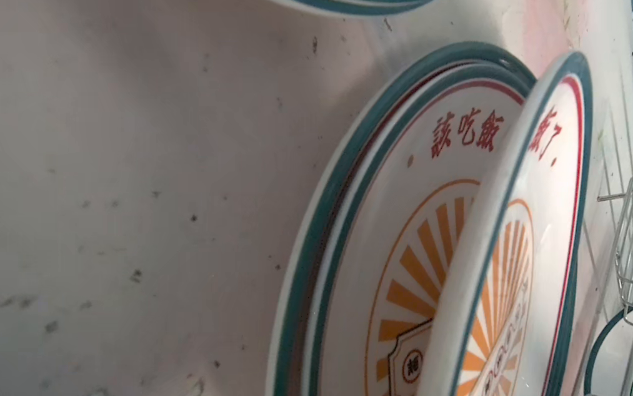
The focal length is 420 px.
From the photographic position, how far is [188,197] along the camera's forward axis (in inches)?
4.04

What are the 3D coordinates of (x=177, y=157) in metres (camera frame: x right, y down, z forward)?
(-0.029, -0.007, 0.101)

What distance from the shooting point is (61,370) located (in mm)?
88

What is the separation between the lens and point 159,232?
0.324 feet

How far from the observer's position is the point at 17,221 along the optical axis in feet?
0.277

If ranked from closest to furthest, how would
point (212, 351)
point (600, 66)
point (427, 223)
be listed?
point (212, 351), point (427, 223), point (600, 66)

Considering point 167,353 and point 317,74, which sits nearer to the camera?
point 167,353

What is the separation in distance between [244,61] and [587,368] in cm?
30.6

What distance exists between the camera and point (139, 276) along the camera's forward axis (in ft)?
0.316

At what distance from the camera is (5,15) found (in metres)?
0.085

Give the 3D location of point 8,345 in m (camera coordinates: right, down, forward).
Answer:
(-0.052, 0.025, 0.083)

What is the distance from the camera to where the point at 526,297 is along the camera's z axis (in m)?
0.147

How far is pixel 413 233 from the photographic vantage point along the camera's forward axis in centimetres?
13.0

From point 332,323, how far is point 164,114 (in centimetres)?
5.8

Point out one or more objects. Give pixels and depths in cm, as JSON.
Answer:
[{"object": "top sunburst plate", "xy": [520, 268], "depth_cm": 13.5}]

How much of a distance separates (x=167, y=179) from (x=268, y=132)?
0.090ft

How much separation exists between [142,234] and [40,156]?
0.021 m

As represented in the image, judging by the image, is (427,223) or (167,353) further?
(427,223)
